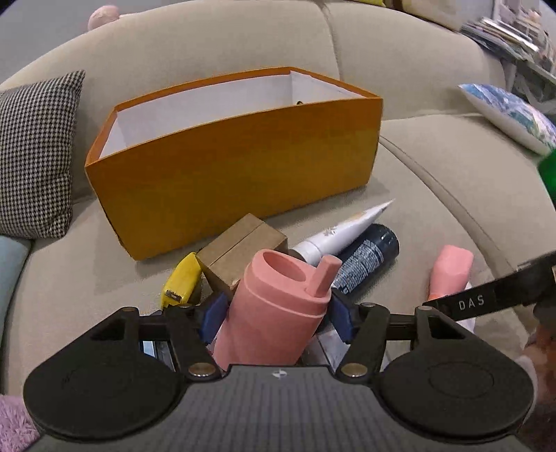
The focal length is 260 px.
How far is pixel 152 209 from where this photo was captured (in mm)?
184

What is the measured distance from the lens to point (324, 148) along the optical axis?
0.22 meters

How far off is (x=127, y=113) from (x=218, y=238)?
0.805 feet

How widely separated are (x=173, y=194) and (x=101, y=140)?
9.9 cm

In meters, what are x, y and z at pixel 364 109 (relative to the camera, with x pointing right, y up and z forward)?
(0.074, 0.109, 0.210)

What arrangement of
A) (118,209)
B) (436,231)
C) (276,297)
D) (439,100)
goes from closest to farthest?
(276,297) < (118,209) < (436,231) < (439,100)

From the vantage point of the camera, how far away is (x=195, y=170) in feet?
0.59

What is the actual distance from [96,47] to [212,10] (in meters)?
0.19

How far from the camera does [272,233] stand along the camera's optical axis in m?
0.17

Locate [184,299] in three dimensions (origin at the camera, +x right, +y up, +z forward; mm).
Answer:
(-61, -43, 152)

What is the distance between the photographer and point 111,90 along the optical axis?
0.28 metres

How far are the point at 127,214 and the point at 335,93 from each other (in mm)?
250

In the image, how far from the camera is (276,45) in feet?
1.12

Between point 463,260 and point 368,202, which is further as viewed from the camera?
point 368,202

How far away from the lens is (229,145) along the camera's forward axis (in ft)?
0.59

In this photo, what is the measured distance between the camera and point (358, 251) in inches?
7.81

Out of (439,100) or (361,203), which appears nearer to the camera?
(361,203)

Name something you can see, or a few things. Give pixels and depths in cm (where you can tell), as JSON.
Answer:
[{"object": "orange box", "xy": [236, 167], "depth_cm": 19.5}, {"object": "black bar", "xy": [487, 297]}, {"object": "dark can", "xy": [365, 259], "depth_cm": 19.5}, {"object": "pink cup", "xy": [275, 309], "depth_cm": 10.6}, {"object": "white tube", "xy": [342, 228], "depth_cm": 19.6}, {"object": "brown carton", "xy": [240, 256], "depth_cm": 16.3}]
